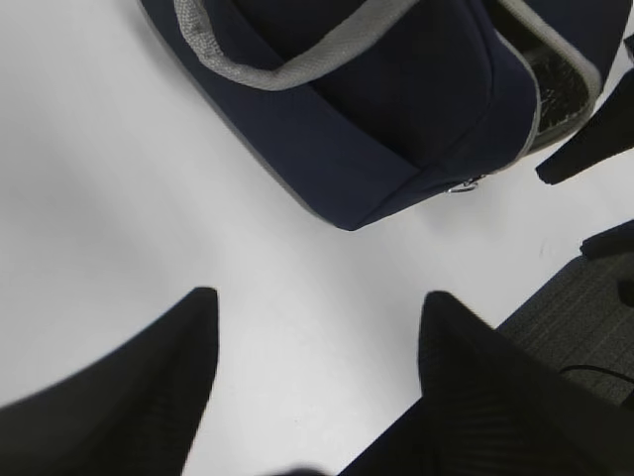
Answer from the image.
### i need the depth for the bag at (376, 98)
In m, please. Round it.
0.21 m.

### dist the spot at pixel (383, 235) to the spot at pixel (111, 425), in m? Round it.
0.31 m.

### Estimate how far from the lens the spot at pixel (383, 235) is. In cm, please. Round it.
36 cm.

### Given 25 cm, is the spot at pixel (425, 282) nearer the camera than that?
No.

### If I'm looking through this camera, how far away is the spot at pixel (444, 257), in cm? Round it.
37 cm.

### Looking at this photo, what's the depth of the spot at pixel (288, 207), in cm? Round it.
35 cm.

